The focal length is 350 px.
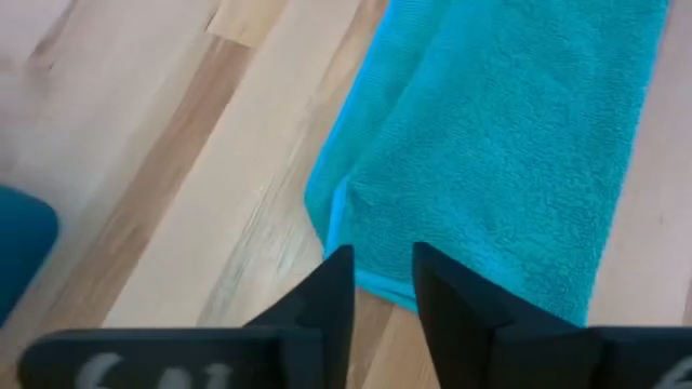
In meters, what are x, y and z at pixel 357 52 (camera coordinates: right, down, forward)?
(0.005, -0.089, 0.213)

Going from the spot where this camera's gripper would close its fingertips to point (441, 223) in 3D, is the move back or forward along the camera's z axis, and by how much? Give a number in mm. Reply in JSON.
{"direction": "forward", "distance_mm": 71}

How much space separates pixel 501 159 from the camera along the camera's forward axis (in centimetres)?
18.9

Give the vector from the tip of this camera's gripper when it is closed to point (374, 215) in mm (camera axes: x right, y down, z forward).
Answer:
(3, -10, 74)

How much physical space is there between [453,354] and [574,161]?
0.161m

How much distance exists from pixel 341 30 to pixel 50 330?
22.9cm

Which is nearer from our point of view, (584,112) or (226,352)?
(226,352)

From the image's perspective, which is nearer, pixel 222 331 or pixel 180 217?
pixel 222 331

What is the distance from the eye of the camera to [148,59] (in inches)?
8.45

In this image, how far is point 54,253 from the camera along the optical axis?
18.5 cm

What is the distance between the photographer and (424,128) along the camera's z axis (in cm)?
19.5

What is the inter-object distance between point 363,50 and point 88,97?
169 mm

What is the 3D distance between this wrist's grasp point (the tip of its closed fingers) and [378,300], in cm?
7.5

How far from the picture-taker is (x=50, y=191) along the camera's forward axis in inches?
7.62

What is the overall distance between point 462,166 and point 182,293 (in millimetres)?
161

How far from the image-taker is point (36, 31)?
22.1 cm

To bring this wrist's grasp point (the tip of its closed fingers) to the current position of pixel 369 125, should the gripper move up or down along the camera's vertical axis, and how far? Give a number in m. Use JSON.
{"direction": "up", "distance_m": 0.060}

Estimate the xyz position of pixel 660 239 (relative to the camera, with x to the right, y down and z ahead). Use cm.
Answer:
(16.3, 2.1, 18.2)

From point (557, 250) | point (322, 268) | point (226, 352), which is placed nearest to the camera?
point (226, 352)

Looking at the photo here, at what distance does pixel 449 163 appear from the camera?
18.9 centimetres

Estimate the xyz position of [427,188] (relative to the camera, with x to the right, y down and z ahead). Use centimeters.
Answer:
(4.1, -0.5, 18.5)

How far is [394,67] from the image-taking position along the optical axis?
208 millimetres

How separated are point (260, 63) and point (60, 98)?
0.401ft

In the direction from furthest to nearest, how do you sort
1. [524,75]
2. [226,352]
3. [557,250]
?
[524,75] → [557,250] → [226,352]

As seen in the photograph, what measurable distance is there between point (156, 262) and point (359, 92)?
14.5 centimetres

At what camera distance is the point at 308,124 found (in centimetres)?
20.2
